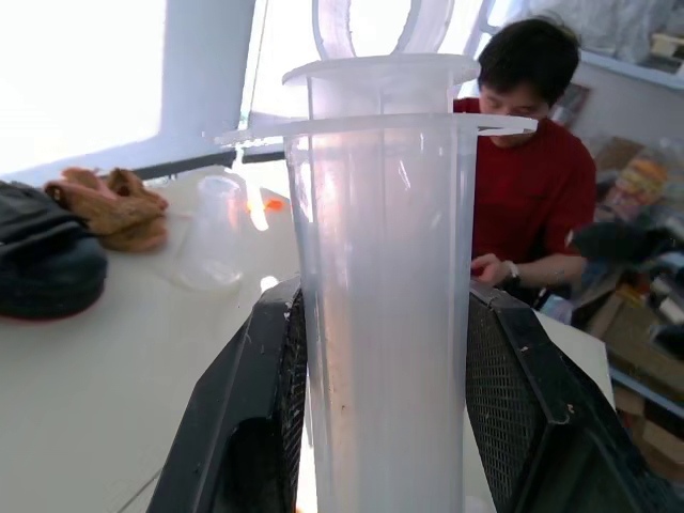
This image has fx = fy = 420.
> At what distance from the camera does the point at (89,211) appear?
Around 51.3 cm
